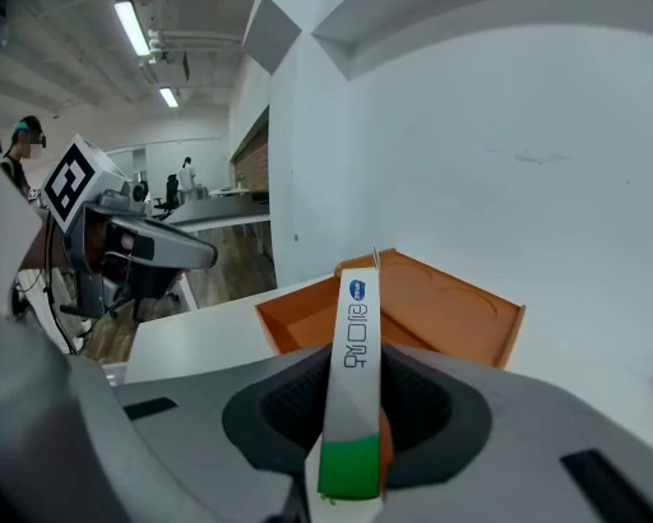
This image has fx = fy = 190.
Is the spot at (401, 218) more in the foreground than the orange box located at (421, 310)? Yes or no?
No.

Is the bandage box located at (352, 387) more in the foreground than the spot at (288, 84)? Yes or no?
Yes.

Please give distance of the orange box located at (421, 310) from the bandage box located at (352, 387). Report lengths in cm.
24 cm.

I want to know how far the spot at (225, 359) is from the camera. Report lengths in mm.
296 mm.

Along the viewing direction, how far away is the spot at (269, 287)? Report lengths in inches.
91 in.

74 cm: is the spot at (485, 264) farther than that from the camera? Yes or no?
No.

